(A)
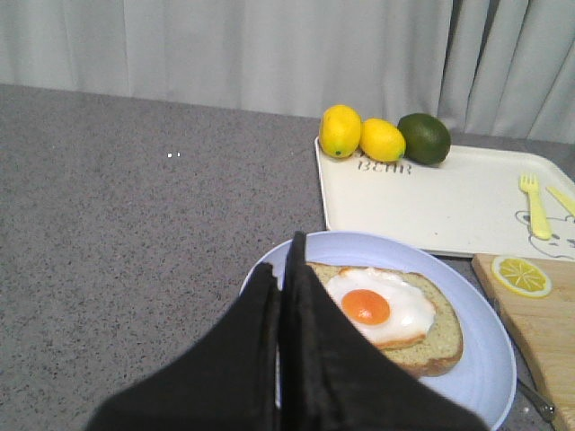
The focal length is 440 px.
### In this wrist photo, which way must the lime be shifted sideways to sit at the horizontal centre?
left

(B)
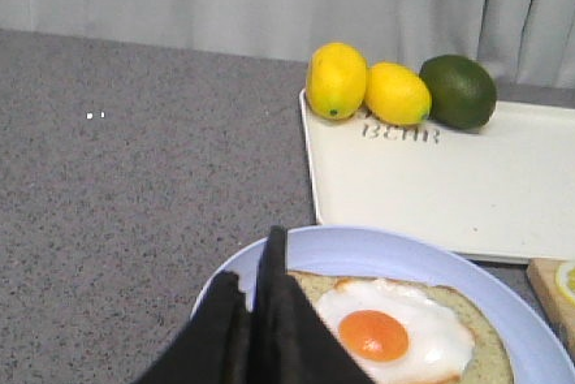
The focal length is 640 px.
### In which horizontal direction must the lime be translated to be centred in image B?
left

